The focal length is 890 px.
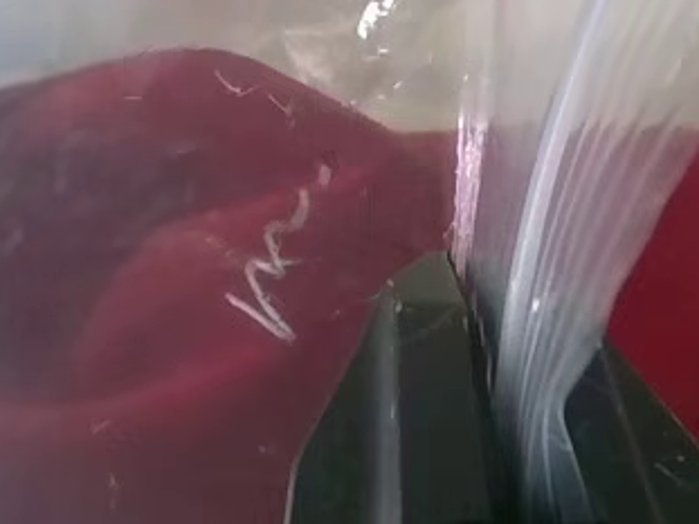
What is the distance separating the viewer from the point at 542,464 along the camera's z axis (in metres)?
0.068

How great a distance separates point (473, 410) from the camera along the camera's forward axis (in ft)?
0.224

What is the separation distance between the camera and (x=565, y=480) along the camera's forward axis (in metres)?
0.066

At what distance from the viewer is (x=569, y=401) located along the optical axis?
0.070 m
